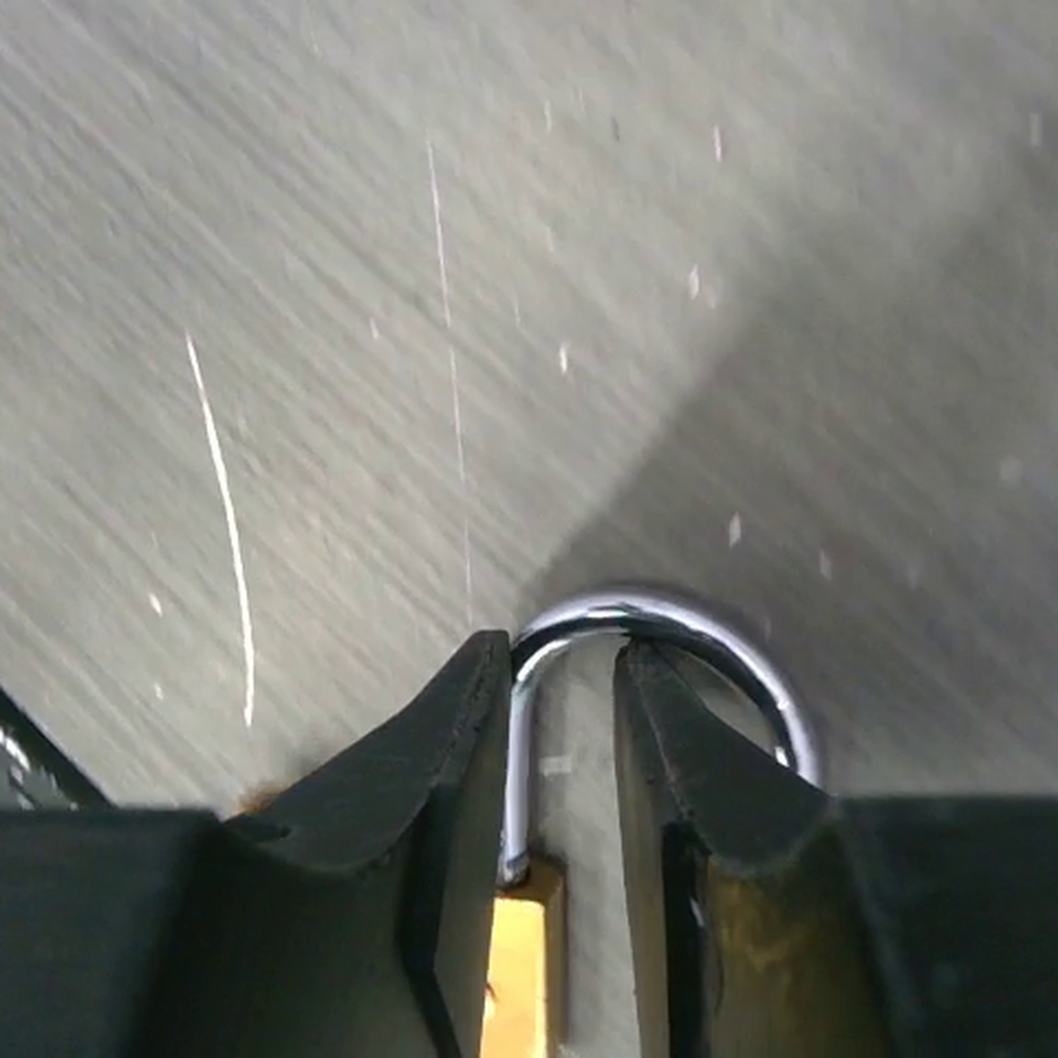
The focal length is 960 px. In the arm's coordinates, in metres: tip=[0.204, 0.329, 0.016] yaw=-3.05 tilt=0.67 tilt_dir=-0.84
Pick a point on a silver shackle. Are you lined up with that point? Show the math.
Silver shackle: at (631, 611)
Spot straight below the gripper: (568, 646)
Error right in the picture ≈ 0.010 m
Error up in the picture ≈ 0.008 m
Picture right, in the arm's axes = (cos(yaw), sin(yaw)) = (cos(-3.05), sin(-3.05)) = (-0.996, -0.091)
Picture up, in the arm's axes = (-sin(yaw), cos(yaw)) = (0.091, -0.996)
Move = error right × picture right + error up × picture up = 0.010 × (-0.996, -0.091) + 0.008 × (0.091, -0.996) = (-0.009, -0.009) m
New position = tip + move = (0.204, 0.329) + (-0.009, -0.009) = (0.195, 0.320) m
Length of the move = √((-0.009)² + (-0.009)²) = 0.013 m
Lined up (within 0.02 m)? 0.013 < 0.02, so yes
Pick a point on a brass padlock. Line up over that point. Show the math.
Brass padlock: at (527, 909)
Spot straight below the gripper: (568, 646)
Error right in the picture ≈ -0.006 m
Error up in the picture ≈ -0.050 m
Picture right, in the arm's axes = (cos(yaw), sin(yaw)) = (cos(-3.05), sin(-3.05)) = (-0.996, -0.091)
Picture up, in the arm's axes = (-sin(yaw), cos(yaw)) = (0.091, -0.996)
Move = error right × picture right + error up × picture up = -0.006 × (-0.996, -0.091) + (-0.050) × (0.091, -0.996) = (0.001, 0.050) m
New position = tip + move = (0.204, 0.329) + (0.001, 0.050) = (0.205, 0.379) m
Length of the move = √(0.001² + 0.050²) = 0.050 m
Lined up before moving (within 0.02 m)? 0.050 ≥ 0.02, so no
